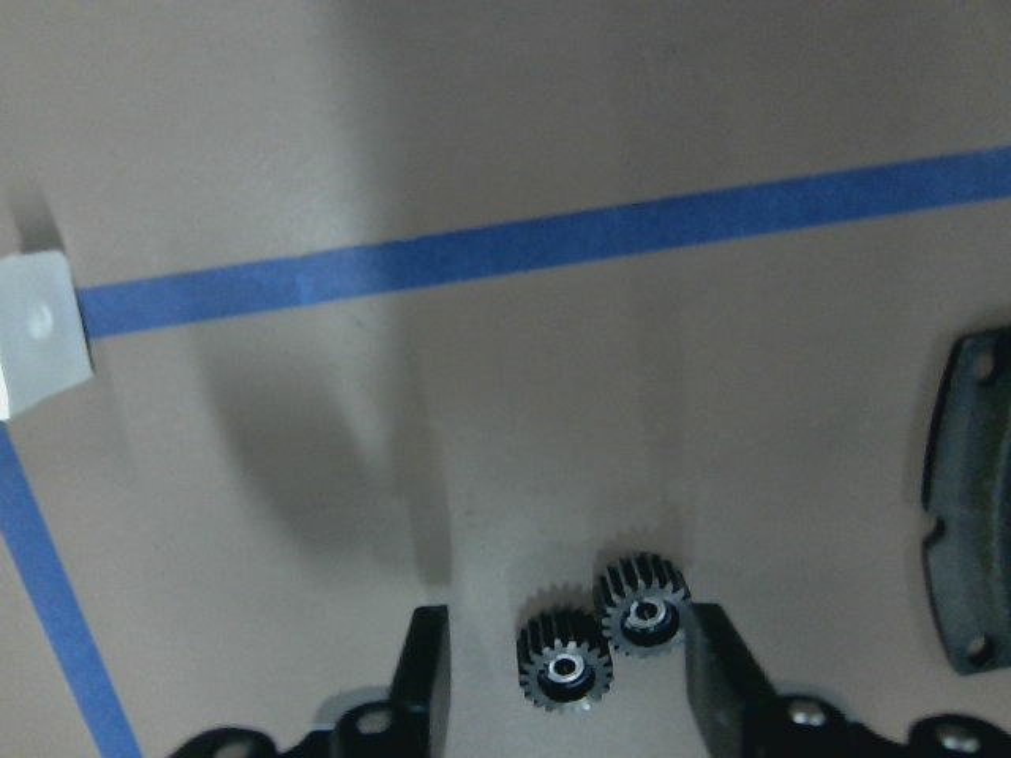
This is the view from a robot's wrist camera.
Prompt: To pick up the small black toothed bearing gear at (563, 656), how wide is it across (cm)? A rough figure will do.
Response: 2 cm wide.

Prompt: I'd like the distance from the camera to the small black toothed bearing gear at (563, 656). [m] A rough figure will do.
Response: Its depth is about 0.17 m.

